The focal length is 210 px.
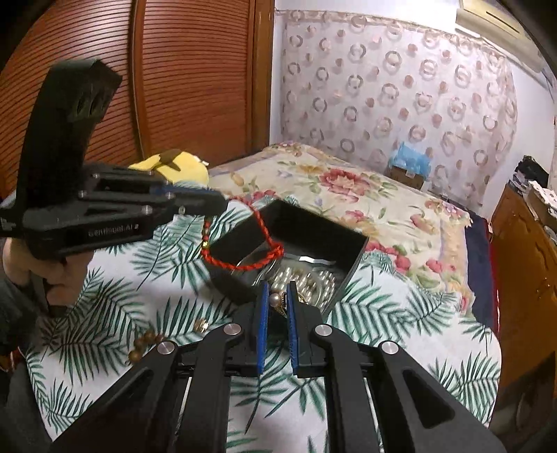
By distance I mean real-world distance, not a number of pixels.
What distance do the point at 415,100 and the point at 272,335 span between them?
6.572 ft

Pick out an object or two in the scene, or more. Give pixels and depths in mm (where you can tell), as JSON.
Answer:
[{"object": "box", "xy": [301, 230], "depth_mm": 272}, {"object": "brown bead string", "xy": [144, 343]}]

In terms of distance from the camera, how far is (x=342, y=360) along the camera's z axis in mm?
62

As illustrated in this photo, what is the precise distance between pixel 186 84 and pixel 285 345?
3.551 ft

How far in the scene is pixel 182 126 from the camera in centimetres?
86.9

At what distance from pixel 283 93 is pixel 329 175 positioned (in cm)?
139.8

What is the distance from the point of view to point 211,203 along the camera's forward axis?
0.505 feet

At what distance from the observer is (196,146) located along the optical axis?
995 millimetres

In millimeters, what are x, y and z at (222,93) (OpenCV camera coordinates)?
(-298, -772, 959)

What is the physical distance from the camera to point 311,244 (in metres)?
0.27

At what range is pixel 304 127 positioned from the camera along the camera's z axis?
6.589 ft

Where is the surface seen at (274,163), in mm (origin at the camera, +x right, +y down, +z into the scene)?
(-17, -396, 1148)

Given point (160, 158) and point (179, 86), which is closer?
point (160, 158)

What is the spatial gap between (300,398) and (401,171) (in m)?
1.79

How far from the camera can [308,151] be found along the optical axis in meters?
1.32

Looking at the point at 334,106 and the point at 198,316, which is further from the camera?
the point at 334,106

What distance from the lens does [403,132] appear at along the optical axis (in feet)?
4.88

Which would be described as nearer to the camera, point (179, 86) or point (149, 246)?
point (149, 246)
